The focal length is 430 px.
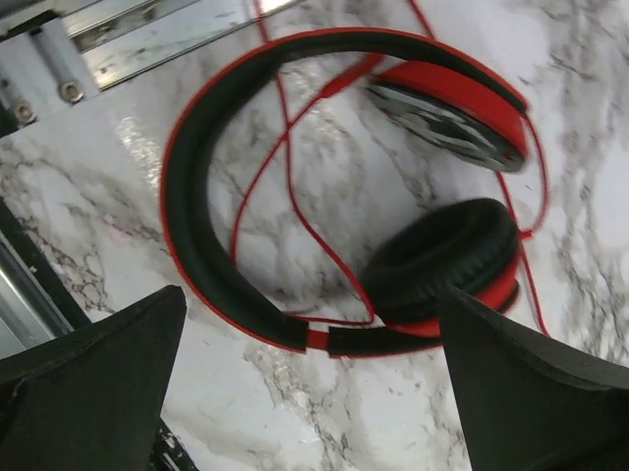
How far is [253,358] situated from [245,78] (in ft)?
0.580

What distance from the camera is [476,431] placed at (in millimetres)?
106

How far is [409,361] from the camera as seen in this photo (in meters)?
0.301

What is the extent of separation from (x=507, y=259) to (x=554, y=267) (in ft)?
0.416

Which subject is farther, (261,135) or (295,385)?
(295,385)

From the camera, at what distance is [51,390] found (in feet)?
0.252

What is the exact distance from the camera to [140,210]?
0.251 metres

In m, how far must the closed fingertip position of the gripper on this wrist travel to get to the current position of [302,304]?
0.132

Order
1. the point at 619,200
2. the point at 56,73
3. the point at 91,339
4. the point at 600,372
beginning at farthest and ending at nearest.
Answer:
1. the point at 619,200
2. the point at 56,73
3. the point at 91,339
4. the point at 600,372

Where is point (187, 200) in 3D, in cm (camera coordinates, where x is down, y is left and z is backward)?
(-1.8, 6.6, -22.3)

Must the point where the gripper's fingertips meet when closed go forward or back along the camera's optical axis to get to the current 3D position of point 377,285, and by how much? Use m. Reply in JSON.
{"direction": "forward", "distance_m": 0.065}

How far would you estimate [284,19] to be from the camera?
0.233 meters

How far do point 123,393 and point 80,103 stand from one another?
188 millimetres

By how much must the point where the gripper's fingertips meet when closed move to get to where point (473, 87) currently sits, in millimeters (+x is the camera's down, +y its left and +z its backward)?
(-82, -68, -26)

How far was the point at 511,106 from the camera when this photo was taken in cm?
18.1

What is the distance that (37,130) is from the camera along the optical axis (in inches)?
9.20

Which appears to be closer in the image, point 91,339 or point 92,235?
point 91,339

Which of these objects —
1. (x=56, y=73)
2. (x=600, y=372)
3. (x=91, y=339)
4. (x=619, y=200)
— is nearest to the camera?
(x=600, y=372)

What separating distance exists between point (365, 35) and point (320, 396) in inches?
9.15

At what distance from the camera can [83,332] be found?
0.322ft

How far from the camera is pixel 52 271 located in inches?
10.05

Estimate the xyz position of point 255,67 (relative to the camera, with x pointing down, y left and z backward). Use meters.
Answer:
(-0.080, 0.028, -0.203)

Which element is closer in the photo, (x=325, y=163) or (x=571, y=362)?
(x=571, y=362)

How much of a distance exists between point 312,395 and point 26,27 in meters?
0.279

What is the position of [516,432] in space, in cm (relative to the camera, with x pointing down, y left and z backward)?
(4.0, -4.1, -8.3)

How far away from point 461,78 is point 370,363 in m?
0.199

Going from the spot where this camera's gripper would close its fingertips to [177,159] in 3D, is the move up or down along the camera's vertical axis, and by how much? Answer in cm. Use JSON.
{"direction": "up", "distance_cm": 5.8}
